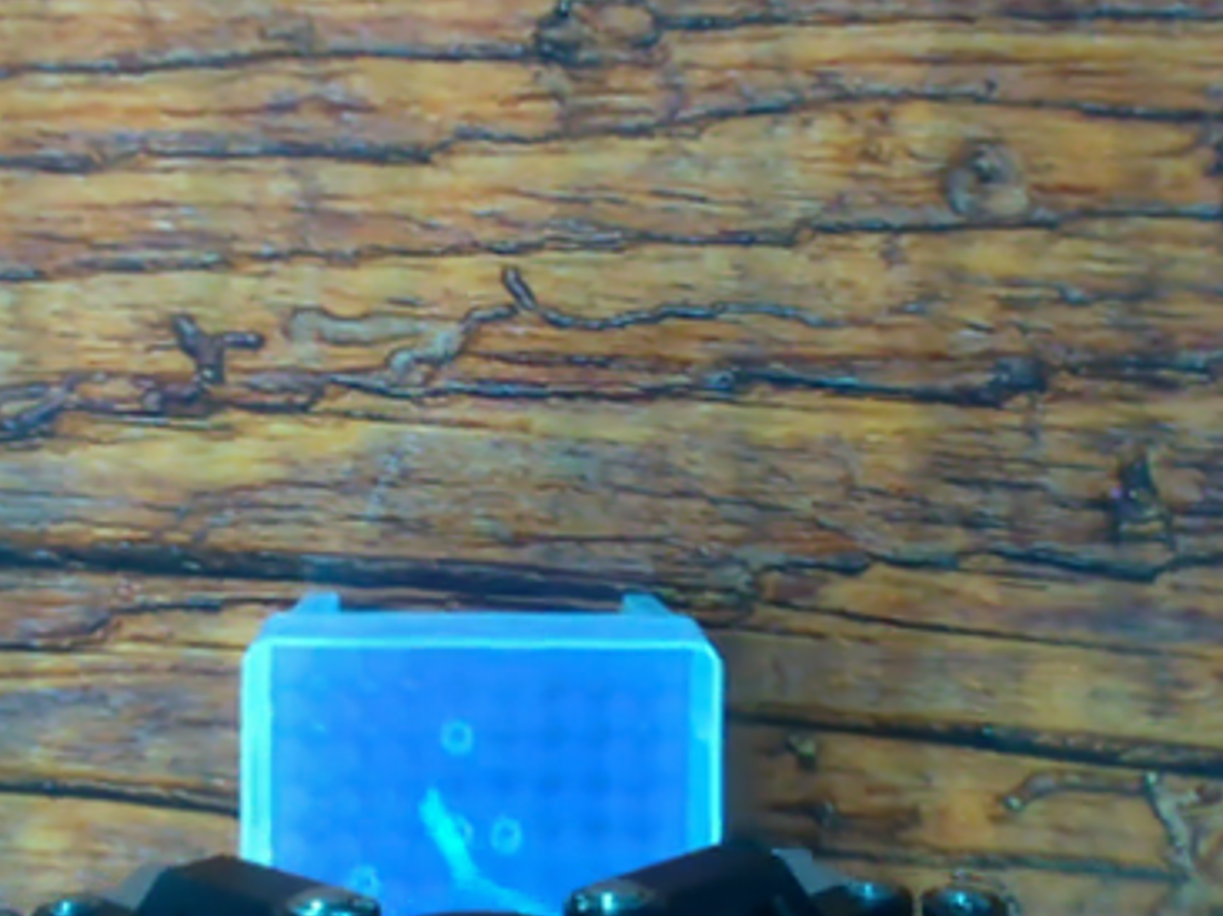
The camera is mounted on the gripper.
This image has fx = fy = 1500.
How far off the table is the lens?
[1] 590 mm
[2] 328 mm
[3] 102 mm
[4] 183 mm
[2] 328 mm
